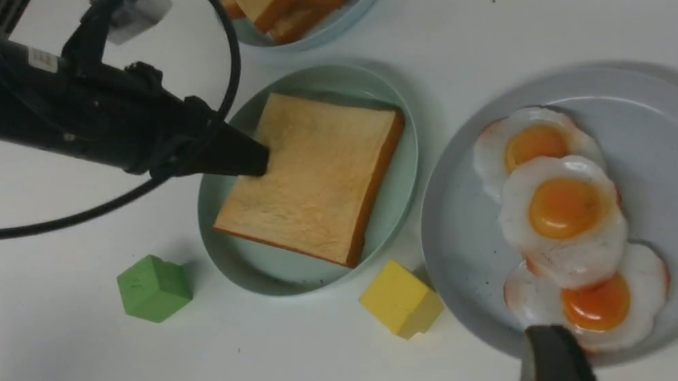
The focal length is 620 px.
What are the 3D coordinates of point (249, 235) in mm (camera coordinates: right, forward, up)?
(-66, 462, -33)

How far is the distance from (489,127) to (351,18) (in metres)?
0.168

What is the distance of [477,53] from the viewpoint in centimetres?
44.9

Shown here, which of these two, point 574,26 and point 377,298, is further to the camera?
point 574,26

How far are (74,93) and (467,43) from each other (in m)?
0.266

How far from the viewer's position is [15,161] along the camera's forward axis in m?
0.678

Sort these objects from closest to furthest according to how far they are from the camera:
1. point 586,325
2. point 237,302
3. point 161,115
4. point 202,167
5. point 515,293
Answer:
point 586,325 → point 515,293 → point 161,115 → point 202,167 → point 237,302

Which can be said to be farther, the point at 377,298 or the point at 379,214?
the point at 379,214

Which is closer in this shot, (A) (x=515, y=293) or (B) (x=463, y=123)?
(A) (x=515, y=293)

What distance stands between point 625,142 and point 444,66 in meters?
0.146

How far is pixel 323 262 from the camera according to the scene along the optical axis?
44.2 cm

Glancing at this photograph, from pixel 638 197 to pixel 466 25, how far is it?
187 mm

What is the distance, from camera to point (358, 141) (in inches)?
17.59

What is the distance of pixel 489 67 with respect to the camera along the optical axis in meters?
0.440

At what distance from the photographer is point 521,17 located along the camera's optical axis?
0.443m

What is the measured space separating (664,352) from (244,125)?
13.93 inches

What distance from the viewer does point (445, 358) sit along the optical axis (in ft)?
1.229

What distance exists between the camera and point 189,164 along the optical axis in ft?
1.383

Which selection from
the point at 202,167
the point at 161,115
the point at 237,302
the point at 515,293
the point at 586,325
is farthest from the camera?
the point at 237,302

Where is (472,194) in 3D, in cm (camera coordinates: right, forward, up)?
(8.8, 40.2, -0.3)

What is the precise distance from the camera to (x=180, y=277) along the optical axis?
495 millimetres

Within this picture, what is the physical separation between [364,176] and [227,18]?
0.680ft

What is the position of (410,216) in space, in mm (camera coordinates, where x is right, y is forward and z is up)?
(49, 423, -18)
